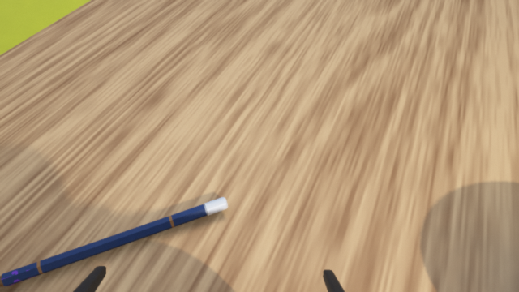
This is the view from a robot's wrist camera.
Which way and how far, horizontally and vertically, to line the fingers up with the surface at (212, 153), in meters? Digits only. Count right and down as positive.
(-0.012, -0.020)
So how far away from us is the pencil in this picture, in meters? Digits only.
0.240
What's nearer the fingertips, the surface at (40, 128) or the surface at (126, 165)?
surface at (126, 165)
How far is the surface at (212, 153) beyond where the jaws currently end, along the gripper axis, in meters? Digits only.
0.140
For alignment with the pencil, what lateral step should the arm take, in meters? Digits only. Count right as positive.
-0.065
